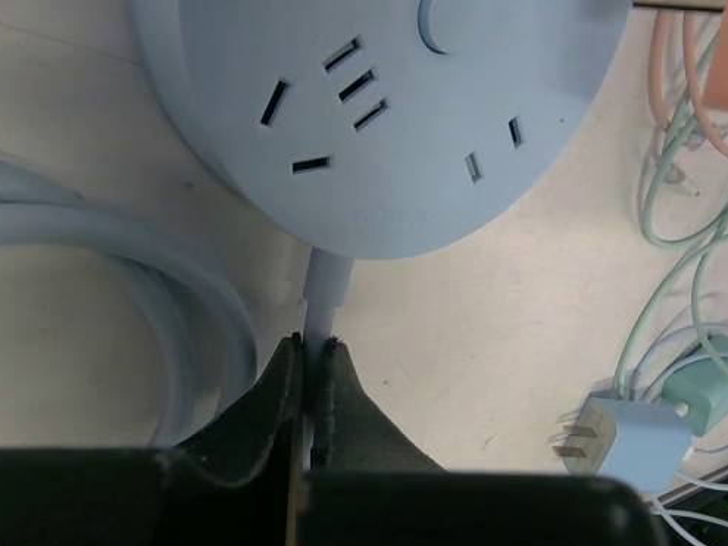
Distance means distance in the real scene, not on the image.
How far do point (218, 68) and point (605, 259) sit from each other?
18.8cm

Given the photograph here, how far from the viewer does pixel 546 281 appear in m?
0.22

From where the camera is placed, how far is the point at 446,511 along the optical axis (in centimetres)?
3.2

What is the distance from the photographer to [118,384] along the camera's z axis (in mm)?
135

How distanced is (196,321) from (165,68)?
63mm

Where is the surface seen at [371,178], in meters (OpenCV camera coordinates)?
(0.001, -0.018, 0.112)

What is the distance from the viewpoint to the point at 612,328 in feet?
0.86

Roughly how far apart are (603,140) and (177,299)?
0.15 meters

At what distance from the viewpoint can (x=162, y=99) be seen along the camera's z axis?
108 mm

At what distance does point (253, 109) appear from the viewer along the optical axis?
0.307ft

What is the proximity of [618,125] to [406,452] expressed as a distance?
0.524ft

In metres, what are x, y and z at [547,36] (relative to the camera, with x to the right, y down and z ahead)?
(0.037, -0.048, 0.119)

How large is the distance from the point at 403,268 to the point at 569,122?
0.199ft

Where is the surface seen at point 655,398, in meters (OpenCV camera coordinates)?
(0.164, 0.070, 0.327)

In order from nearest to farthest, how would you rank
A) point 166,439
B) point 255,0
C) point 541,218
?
point 255,0, point 166,439, point 541,218

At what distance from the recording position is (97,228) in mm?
111

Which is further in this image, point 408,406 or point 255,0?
point 408,406

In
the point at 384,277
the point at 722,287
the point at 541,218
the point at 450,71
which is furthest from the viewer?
the point at 722,287

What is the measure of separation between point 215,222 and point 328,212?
0.110 feet

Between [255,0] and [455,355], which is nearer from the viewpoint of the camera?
[255,0]

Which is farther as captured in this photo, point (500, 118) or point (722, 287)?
point (722, 287)

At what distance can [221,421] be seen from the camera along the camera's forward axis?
9.0cm

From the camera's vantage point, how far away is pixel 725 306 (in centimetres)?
32.5
